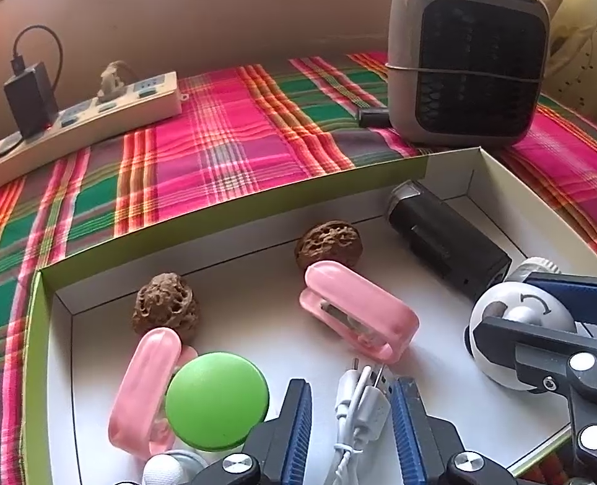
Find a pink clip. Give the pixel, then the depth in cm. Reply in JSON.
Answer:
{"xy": [143, 389], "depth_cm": 11.6}

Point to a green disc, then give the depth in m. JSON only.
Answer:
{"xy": [217, 401], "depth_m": 0.104}

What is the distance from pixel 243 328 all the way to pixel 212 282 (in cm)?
3.2

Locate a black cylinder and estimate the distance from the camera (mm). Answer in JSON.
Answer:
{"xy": [446, 240], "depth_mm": 159}

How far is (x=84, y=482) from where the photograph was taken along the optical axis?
4.33 inches

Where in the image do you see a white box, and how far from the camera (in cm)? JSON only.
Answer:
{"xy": [59, 367], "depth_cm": 13.7}

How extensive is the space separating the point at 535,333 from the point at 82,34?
56.9 centimetres

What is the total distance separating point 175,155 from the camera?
278 mm

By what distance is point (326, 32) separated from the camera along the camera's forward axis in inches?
19.05

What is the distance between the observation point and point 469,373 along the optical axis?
0.14 m

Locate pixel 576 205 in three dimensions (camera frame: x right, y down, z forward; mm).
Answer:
(193, -32, 216)

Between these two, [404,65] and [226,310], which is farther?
[404,65]

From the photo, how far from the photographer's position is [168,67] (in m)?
0.47

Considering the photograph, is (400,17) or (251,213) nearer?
(251,213)

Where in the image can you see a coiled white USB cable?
(353, 448)

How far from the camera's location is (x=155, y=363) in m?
0.12

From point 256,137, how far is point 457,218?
17.9 cm

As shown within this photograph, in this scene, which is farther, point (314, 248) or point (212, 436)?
point (314, 248)

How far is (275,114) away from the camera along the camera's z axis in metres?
0.32

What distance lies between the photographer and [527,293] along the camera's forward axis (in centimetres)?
12.3

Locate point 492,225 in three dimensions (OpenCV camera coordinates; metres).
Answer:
(0.110, -0.012, 0.198)

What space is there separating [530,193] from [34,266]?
0.29 meters
